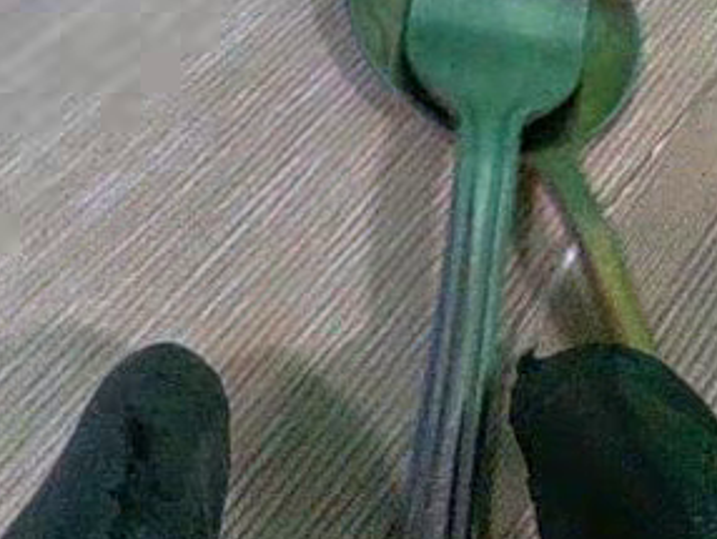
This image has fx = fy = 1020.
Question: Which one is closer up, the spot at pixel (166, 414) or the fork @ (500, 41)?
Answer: spot at pixel (166, 414)

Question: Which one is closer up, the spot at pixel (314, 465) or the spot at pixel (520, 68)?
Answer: spot at pixel (314, 465)

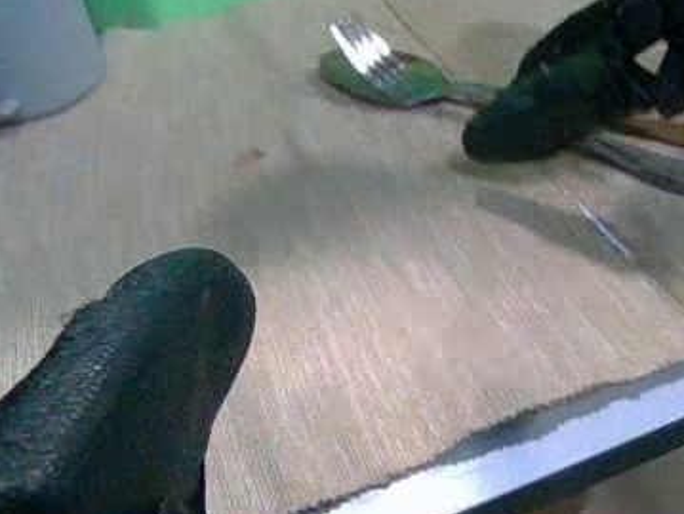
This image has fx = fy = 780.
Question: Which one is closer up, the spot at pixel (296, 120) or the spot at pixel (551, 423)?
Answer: spot at pixel (551, 423)

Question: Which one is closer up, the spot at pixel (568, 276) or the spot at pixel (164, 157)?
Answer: spot at pixel (568, 276)

